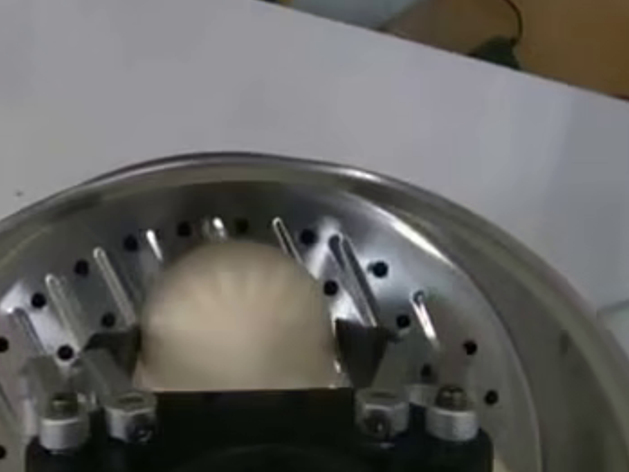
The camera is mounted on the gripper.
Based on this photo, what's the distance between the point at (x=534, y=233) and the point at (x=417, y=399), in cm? 29.9 centimeters or so.
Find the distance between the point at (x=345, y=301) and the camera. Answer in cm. That's 26.2 centimeters.
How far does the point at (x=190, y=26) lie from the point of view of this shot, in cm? 37.4 centimeters from the camera.
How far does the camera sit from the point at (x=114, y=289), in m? 0.241 meters.
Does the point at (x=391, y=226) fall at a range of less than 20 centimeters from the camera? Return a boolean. false
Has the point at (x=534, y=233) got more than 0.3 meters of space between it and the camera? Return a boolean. true
